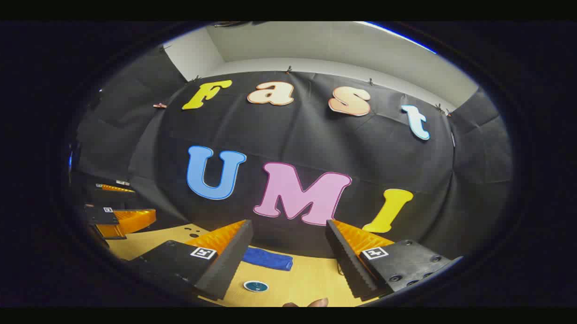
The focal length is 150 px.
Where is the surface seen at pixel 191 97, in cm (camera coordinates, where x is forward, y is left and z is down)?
(92.0, 79.1, -61.1)

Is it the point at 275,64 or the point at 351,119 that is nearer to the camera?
the point at 351,119

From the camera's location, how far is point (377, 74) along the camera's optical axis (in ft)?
5.03

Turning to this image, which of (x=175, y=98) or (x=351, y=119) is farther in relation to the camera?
(x=175, y=98)

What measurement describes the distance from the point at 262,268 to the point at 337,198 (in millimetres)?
537

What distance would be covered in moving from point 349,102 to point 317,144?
1.303 feet

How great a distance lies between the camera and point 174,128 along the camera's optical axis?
0.81 metres

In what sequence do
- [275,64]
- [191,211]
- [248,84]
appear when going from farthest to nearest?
[275,64], [248,84], [191,211]

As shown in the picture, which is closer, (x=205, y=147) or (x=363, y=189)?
(x=363, y=189)

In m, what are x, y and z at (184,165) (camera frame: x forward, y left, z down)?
(0.710, 0.600, 0.016)

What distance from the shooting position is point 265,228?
2.076ft

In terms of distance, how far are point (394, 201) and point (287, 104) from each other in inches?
32.11

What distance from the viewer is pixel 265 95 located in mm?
823

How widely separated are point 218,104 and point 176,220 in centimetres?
91.8

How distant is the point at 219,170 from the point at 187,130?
426mm

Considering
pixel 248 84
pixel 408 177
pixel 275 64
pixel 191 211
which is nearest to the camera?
pixel 408 177

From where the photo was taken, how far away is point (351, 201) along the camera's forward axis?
604 mm

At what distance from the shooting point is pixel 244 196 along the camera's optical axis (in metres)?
0.66

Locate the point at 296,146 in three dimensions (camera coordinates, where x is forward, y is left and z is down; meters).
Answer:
(0.710, -0.039, -0.085)

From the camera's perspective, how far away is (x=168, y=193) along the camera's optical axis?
0.69 metres

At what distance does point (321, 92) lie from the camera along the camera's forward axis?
0.84 m

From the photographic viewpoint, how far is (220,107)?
32.29 inches

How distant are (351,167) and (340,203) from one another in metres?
0.19
